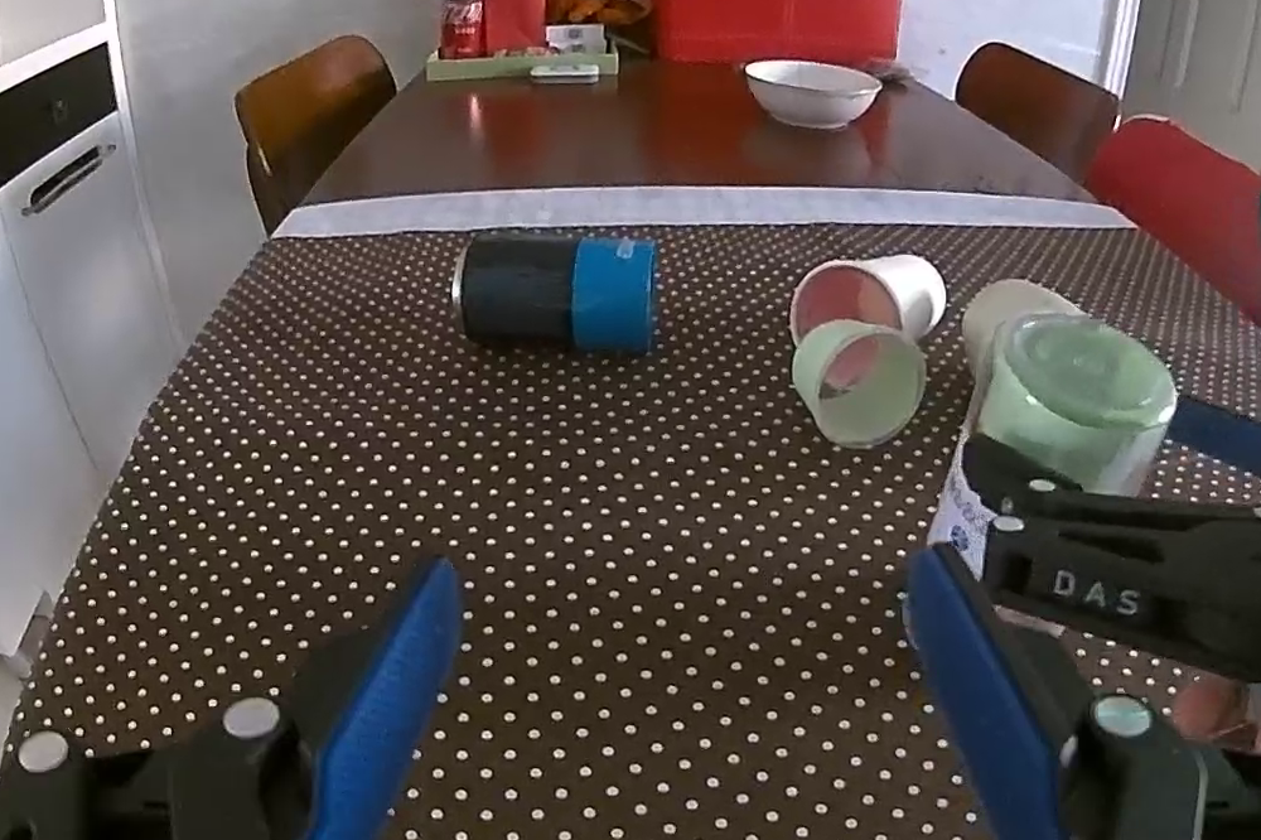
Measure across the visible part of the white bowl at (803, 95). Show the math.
Real span ~ 15.1 cm
Opposite edges: (752, 90), (873, 101)
Span in the image = sqrt((873 - 752)**2 + (101 - 90)**2) = 121 px
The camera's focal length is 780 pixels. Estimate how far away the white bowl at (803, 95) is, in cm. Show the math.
Distance from the camera = focal length * real span / span in the image = 780 * 15.1 / 121 = 97.3 cm
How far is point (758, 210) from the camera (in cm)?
67.8
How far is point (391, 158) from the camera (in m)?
0.794
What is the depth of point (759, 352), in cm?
48.3
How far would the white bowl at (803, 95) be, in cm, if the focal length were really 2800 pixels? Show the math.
Distance from the camera = focal length * real span / span in the image = 2800 * 15.1 / 121 = 349.4 cm
